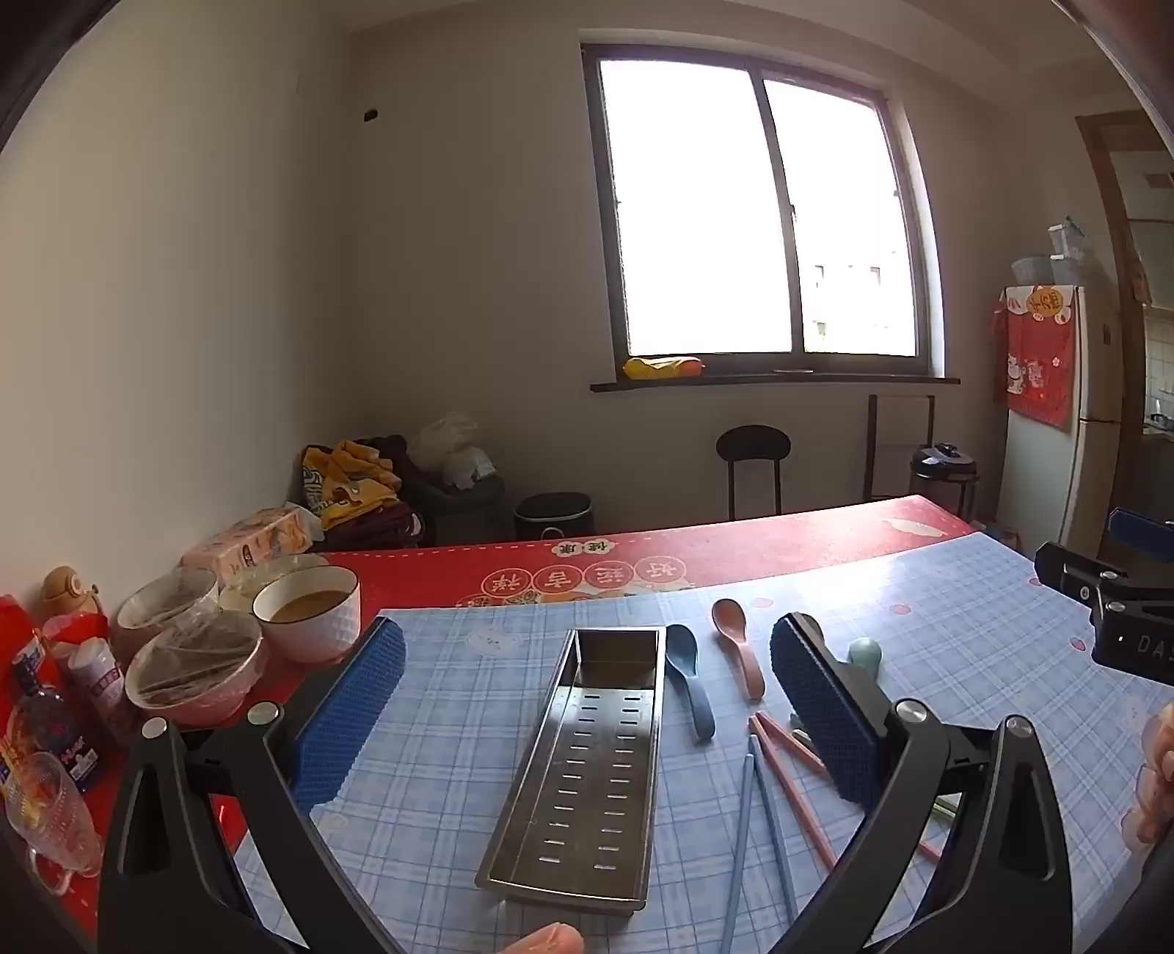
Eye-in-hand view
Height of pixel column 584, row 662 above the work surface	0.0 centimeters
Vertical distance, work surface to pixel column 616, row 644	2.4 centimeters
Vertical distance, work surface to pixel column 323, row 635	4.6 centimeters
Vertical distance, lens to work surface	30.1 centimeters
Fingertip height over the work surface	23.0 centimeters
